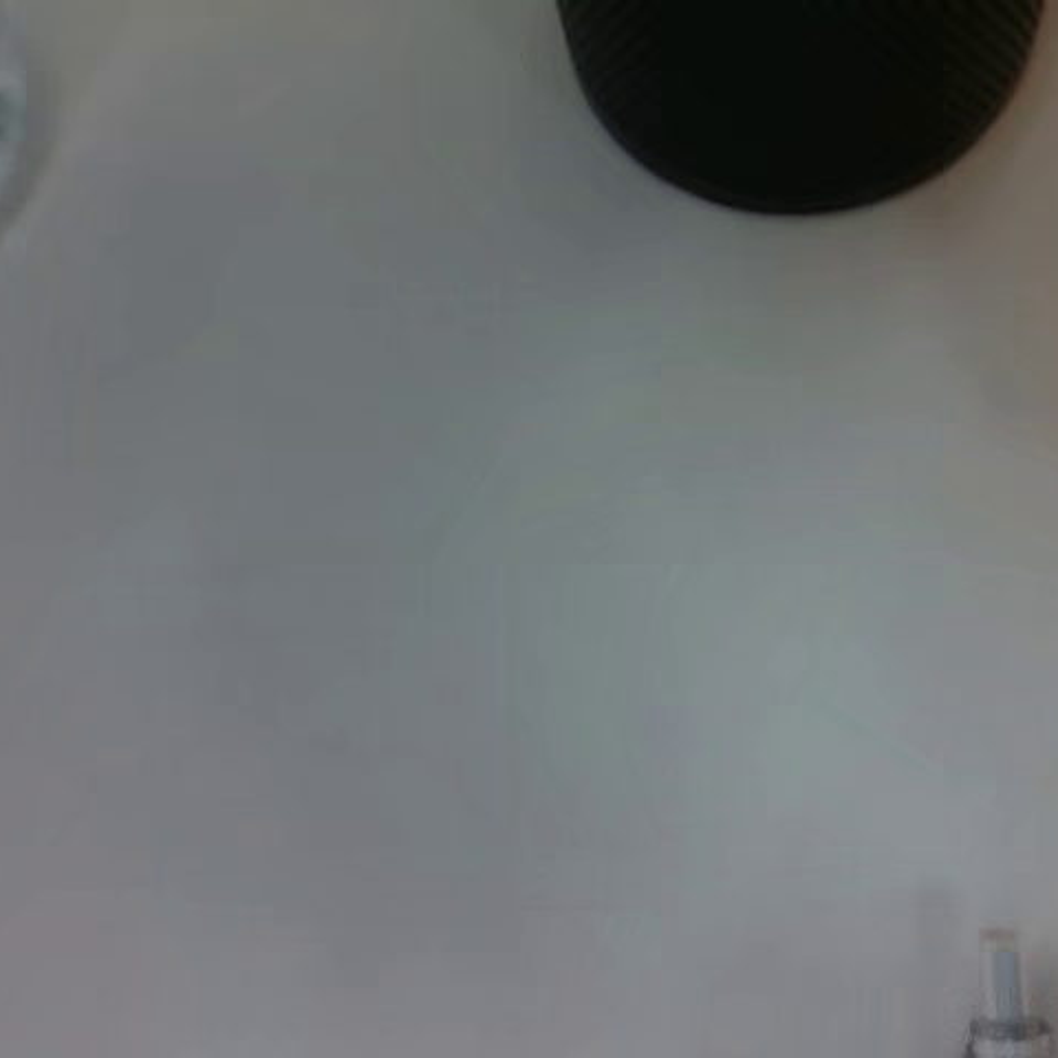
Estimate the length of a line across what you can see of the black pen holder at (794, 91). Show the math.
True span ≈ 6.8 cm
Edges: (589, 108), (1003, 108)
Apparent span = 1003 − 589 = 414 px
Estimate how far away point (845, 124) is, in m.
0.20
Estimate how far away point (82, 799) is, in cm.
21.0
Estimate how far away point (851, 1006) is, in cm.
19.2
